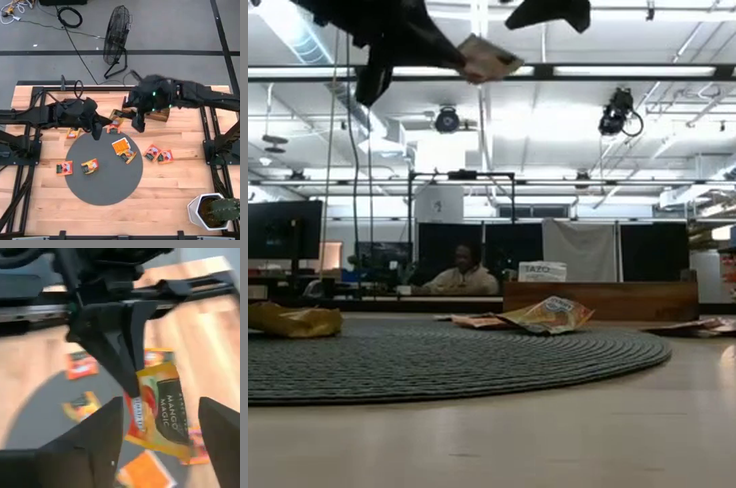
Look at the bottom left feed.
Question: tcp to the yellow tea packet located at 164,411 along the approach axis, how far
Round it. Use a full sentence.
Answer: Along the gripper's pointing direction, the yellow tea packet located at 164,411 lies ahead of the fingertips by 4 cm.

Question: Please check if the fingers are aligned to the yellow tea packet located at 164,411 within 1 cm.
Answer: No

